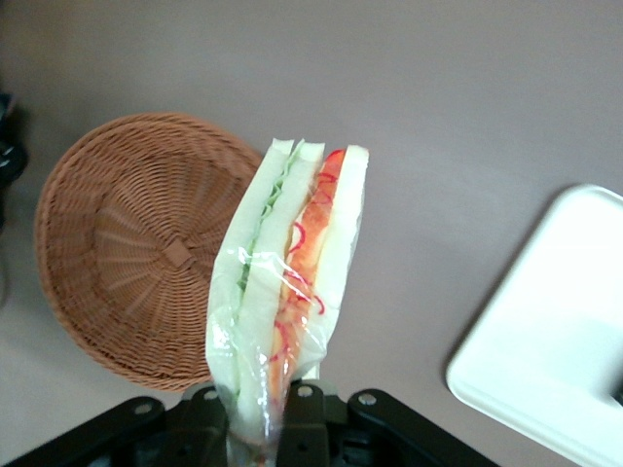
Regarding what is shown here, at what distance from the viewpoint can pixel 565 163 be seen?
377 mm

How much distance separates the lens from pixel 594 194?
14.77 inches

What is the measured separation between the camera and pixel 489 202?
39.2 centimetres

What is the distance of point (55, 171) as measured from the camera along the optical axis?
38.4 centimetres

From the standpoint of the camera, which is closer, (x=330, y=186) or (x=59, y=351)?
(x=330, y=186)

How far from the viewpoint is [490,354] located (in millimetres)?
417

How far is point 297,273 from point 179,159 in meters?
0.323

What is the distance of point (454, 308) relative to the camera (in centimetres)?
41.6

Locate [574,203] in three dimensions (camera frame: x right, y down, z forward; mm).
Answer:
(263, -35, 379)

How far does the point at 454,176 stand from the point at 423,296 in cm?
13.3

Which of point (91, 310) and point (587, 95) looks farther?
point (91, 310)

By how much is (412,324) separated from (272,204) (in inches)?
12.70

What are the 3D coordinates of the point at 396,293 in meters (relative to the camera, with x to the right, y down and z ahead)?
(0.092, 0.061, 0.422)

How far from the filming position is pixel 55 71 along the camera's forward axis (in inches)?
16.68

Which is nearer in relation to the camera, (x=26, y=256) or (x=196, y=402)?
(x=196, y=402)

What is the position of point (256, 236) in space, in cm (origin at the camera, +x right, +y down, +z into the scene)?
(-2.2, -0.1, 14.1)

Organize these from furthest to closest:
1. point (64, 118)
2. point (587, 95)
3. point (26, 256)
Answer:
point (26, 256)
point (64, 118)
point (587, 95)

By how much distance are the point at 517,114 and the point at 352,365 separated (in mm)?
323

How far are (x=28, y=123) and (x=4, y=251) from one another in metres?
0.166

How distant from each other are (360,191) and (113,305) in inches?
15.76

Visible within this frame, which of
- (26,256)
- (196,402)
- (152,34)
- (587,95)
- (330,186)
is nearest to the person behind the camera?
(196,402)

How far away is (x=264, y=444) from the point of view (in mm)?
111

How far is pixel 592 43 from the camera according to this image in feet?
1.168
